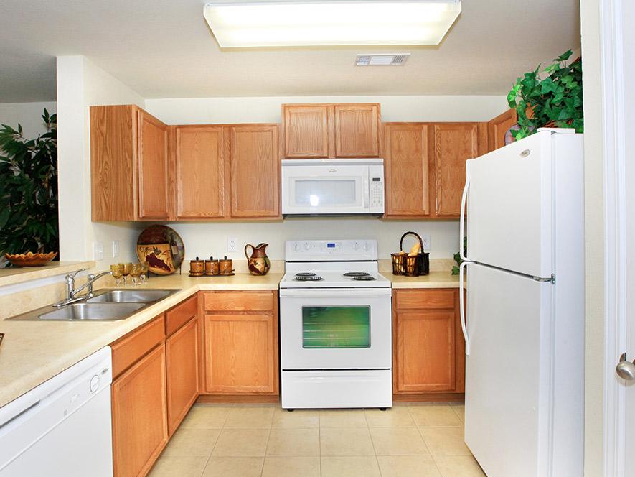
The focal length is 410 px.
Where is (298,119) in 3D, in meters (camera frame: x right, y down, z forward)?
(-0.15, -0.90, 3.13)

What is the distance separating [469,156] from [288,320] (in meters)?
1.85

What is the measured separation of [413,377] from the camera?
2854mm

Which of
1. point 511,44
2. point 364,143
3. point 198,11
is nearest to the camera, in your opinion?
point 198,11

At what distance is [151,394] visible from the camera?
199 cm

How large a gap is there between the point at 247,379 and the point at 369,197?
157 centimetres

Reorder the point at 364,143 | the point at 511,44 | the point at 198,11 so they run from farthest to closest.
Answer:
the point at 364,143 → the point at 511,44 → the point at 198,11

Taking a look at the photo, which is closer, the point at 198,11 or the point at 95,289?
the point at 198,11

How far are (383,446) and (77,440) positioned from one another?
1633 mm

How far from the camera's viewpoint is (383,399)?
9.12ft

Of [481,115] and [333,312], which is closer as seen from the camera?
[333,312]

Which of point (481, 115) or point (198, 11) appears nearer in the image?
point (198, 11)

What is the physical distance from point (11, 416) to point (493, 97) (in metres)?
3.74

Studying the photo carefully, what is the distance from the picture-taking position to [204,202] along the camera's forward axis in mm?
3179

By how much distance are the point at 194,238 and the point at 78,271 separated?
3.76 feet

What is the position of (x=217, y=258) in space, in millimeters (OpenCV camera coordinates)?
(-859, 177, 3484)

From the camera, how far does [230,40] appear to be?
7.42 ft

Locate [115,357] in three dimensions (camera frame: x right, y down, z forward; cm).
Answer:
(-81, 48, 162)

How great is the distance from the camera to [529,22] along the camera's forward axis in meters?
2.29

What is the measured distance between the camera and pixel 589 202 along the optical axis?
1340 millimetres

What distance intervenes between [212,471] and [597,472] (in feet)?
5.61

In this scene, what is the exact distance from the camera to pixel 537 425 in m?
1.47

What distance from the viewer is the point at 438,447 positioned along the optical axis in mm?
2312
